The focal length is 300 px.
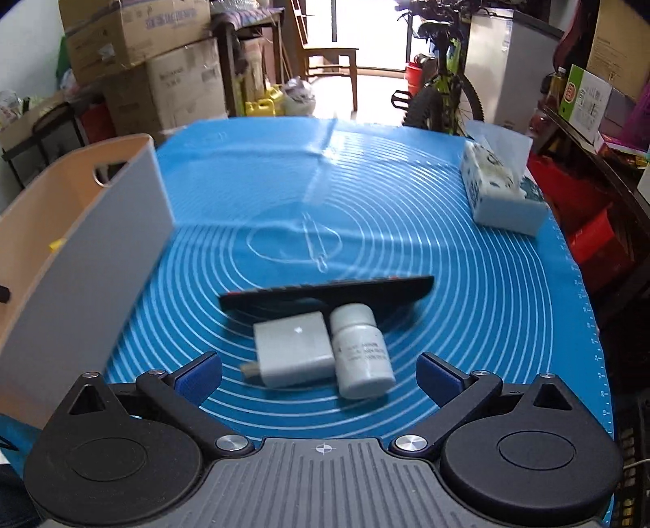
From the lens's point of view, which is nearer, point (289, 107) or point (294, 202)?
point (294, 202)

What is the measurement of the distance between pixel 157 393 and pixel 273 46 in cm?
194.8

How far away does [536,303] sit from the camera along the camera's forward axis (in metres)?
0.24

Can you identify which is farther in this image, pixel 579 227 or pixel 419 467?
pixel 579 227

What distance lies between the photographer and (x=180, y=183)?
38.7 cm

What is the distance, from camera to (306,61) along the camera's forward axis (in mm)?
1514

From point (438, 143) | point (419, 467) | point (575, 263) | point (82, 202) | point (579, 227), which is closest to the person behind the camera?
point (419, 467)

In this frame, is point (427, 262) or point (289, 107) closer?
point (427, 262)

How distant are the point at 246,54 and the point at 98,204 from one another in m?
1.39

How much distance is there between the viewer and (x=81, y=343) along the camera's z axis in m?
0.17

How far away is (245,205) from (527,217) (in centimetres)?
33.0

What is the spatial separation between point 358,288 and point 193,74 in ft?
3.36

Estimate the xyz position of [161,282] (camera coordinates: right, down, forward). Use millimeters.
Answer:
(-161, -4, 272)

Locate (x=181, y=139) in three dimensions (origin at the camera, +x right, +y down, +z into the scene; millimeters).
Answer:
(-274, -284, 494)

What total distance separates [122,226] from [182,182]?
0.670 feet

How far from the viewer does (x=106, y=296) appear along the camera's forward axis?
0.668 feet

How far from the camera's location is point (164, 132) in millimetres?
765

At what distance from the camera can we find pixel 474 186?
0.31 meters

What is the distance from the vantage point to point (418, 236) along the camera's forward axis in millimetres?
302

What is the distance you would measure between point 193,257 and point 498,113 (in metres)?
1.38

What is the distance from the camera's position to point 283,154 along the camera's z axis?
1.370ft

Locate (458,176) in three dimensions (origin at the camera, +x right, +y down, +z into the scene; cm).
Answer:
(19.1, -15.6, 37.9)

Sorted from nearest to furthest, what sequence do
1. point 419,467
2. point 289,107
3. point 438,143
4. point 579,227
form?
point 419,467, point 438,143, point 579,227, point 289,107
